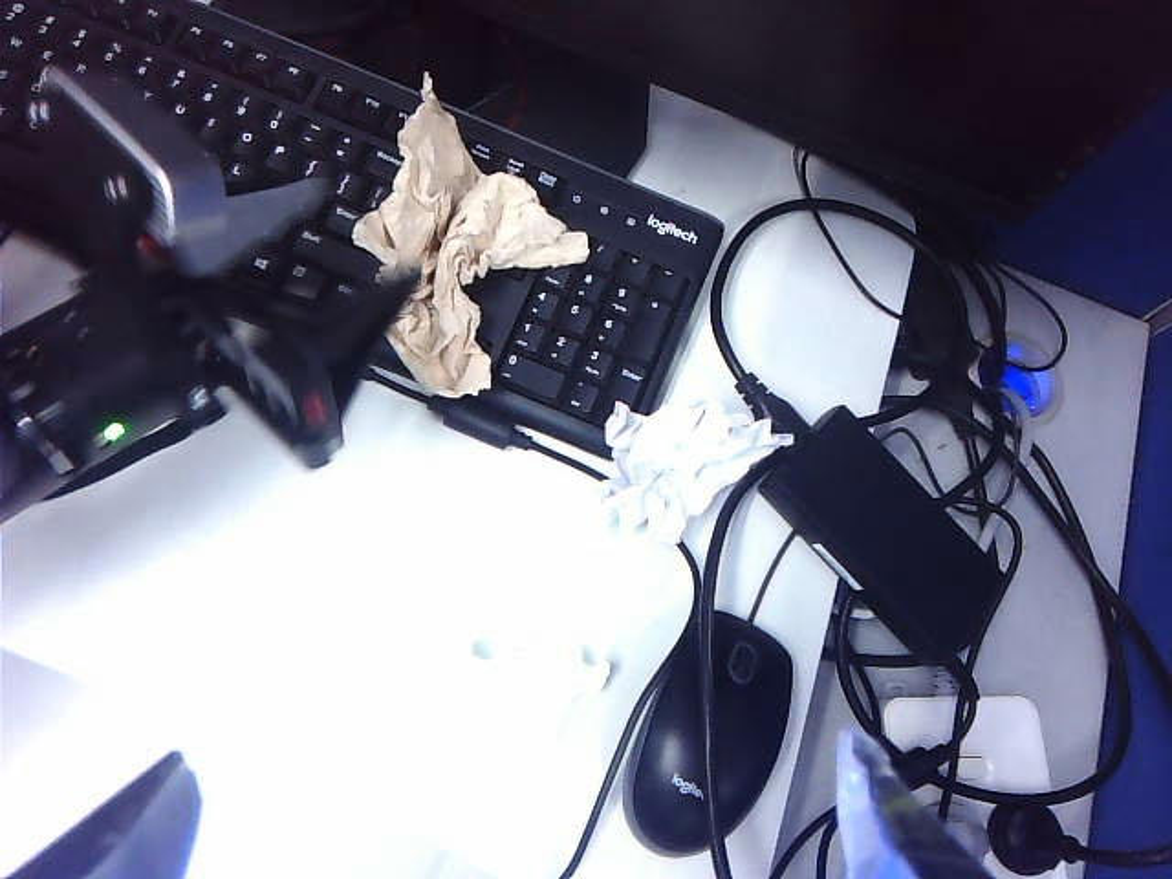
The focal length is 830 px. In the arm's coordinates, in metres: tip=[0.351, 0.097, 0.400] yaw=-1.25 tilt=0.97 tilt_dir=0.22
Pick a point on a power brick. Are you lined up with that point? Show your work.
Power brick: at (883, 531)
Spot straight below the gripper: (484, 791)
Error right in the image ~ 0.193 m
Error up in the image ~ 0.127 m
Image right, in the arm's axes = (cos(yaw), sin(yaw)) = (cos(-1.25), sin(-1.25)) = (0.315, -0.949)
Image up, in the arm's axes = (-sin(yaw), cos(yaw)) = (0.949, 0.315)
Move = error right * image right + error up * image up = 0.193 * (0.315, -0.949) + 0.127 * (0.949, 0.315) = (0.181, -0.143) m
New position = tip + move = (0.351, 0.097) + (0.181, -0.143) = (0.532, -0.046) m
Length of the move = sqrt(0.181**2 + (-0.143)**2) = 0.231 m
Lined up (within 0.02 m)? 0.231 >= 0.02, so no
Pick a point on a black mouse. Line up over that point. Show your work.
Black mouse: at (713, 731)
Spot straight below the gripper: (484, 791)
Error right in the image ~ 0.096 m
Error up in the image ~ 0.025 m
Image right, in the arm's axes = (cos(yaw), sin(yaw)) = (cos(-1.25), sin(-1.25)) = (0.315, -0.949)
Image up, in the arm's axes = (-sin(yaw), cos(yaw)) = (0.949, 0.315)
Move = error right * image right + error up * image up = 0.096 * (0.315, -0.949) + 0.025 * (0.949, 0.315) = (0.054, -0.083) m
New position = tip + move = (0.351, 0.097) + (0.054, -0.083) = (0.405, 0.014) m
Length of the move = sqrt(0.054**2 + (-0.083)**2) = 0.099 m
Lined up to begin with (within 0.02 m)? 0.099 >= 0.02, so no
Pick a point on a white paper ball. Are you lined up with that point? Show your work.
White paper ball: at (682, 460)
Spot straight below the gripper: (484, 791)
Error right in the image ~ 0.084 m
Error up in the image ~ 0.150 m
Image right, in the arm's axes = (cos(yaw), sin(yaw)) = (cos(-1.25), sin(-1.25)) = (0.315, -0.949)
Image up, in the arm's axes = (-sin(yaw), cos(yaw)) = (0.949, 0.315)
Move = error right * image right + error up * image up = 0.084 * (0.315, -0.949) + 0.150 * (0.949, 0.315) = (0.169, -0.032) m
New position = tip + move = (0.351, 0.097) + (0.169, -0.032) = (0.520, 0.065) m
Length of the move = sqrt(0.169**2 + (-0.032)**2) = 0.172 m
Lined up (within 0.02 m)? 0.172 >= 0.02, so no
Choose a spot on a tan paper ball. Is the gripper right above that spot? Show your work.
Tan paper ball: at (455, 240)
Spot straight below the gripper: (484, 791)
Error right in the image ~ -0.034 m
Error up in the image ~ 0.244 m
Image right, in the arm's axes = (cos(yaw), sin(yaw)) = (cos(-1.25), sin(-1.25)) = (0.315, -0.949)
Image up, in the arm's axes = (-sin(yaw), cos(yaw)) = (0.949, 0.315)
Move = error right * image right + error up * image up = -0.034 * (0.315, -0.949) + 0.244 * (0.949, 0.315) = (0.221, 0.109) m
New position = tip + move = (0.351, 0.097) + (0.221, 0.109) = (0.572, 0.206) m
Length of the move = sqrt(0.221**2 + 0.109**2) = 0.246 m
Lined up (within 0.02 m)? 0.246 >= 0.02, so no
